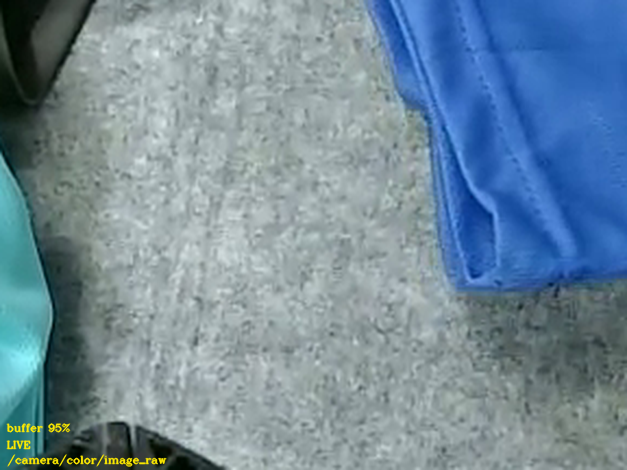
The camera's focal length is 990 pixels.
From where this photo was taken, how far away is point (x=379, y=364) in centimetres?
around 23.5 cm
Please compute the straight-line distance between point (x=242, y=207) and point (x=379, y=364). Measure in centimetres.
around 5.1 cm
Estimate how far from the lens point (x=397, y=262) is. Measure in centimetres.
around 23.9 cm
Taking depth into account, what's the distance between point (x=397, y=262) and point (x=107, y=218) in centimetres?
around 7.3 cm
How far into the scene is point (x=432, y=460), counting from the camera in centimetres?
around 23.0 cm
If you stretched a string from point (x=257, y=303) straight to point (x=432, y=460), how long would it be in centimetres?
around 5.4 cm
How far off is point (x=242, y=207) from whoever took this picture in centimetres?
around 24.5 cm
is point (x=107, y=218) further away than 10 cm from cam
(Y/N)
Y
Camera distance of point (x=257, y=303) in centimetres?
around 24.0 cm
